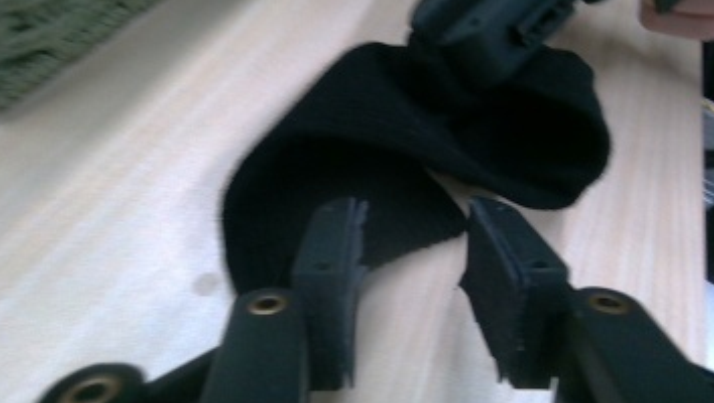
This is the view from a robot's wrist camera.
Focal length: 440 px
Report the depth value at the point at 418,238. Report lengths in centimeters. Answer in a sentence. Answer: The point at 418,238 sits about 12.9 cm away.
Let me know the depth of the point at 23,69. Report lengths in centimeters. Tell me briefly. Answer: About 12.7 cm from the camera.
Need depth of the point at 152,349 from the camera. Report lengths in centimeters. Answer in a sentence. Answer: The depth is 10.7 cm.
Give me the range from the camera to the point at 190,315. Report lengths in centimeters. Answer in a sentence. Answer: I'd estimate 11.3 cm.
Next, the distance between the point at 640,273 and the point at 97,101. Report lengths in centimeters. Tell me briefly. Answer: Around 19.1 cm, point to point.
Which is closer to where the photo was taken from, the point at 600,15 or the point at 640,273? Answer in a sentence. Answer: The nearer one is the point at 640,273.
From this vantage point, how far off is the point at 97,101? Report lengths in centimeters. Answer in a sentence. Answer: I'd estimate 13.7 cm.
